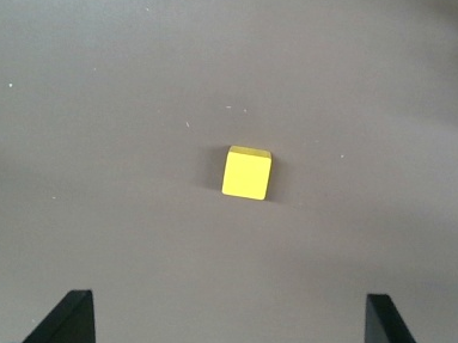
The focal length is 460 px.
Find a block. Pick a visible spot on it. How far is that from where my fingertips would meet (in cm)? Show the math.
Where the fingertips would meet: at (234, 305), depth ≈ 16.4 cm
Block: at (246, 173), depth ≈ 52.3 cm
Forward = object depth − fingertip depth = 52.3 − 16.4 = 35.9 cm
Right of the fingertips ≈ -0.9 cm
Down from the fingertips ≈ -1.8 cm
Straight-line distance = √(forward² + right² + down²) = √(35.9² + (-0.9)² + (-1.8)²) = 36.0 cm
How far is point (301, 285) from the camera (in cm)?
59.2
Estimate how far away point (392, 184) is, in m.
0.573
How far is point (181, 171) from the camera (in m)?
0.572
